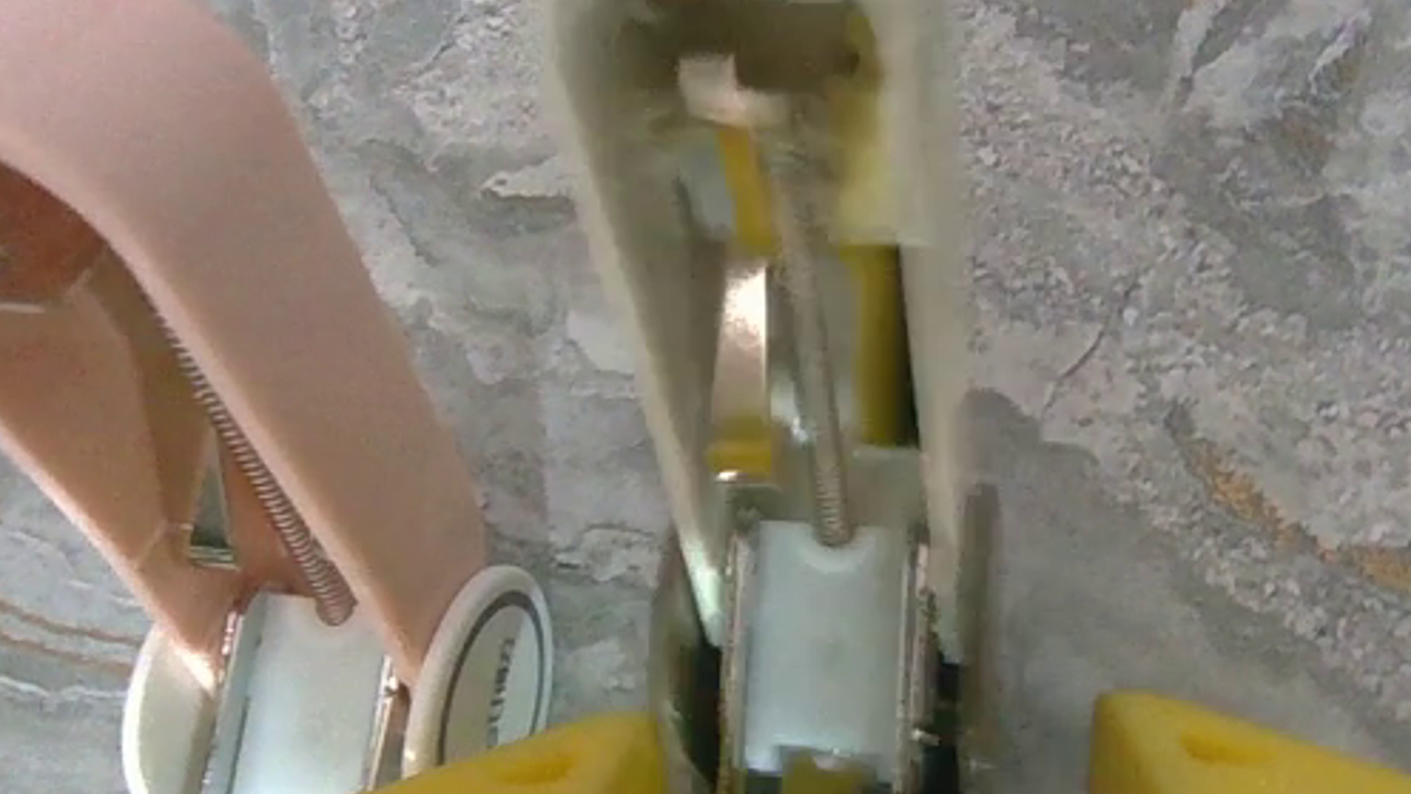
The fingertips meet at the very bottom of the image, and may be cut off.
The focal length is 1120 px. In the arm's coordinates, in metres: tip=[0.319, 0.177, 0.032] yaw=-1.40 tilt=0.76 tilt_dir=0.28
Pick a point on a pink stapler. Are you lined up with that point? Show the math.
Pink stapler: pixel (126, 379)
Spot straight below the gripper: (878, 757)
Offset right in the image ≈ -0.052 m
Offset up in the image ≈ 0.028 m
Image right, in the arm's axes = (cos(yaw), sin(yaw)) = (cos(-1.40), sin(-1.40)) = (0.170, -0.985)
Image up, in the arm's axes = (-sin(yaw), cos(yaw)) = (0.985, 0.170)
Move = offset right · image right + offset up · image up = -0.052 · (0.170, -0.985) + 0.028 · (0.985, 0.170) = (0.019, 0.056) m
New position = tip + move = (0.319, 0.177) + (0.019, 0.056) = (0.338, 0.233) m
Distance to move = √(0.019² + 0.056²) = 0.059 m
Lined up (within 0.02 m)? 0.059 ≥ 0.02, so no
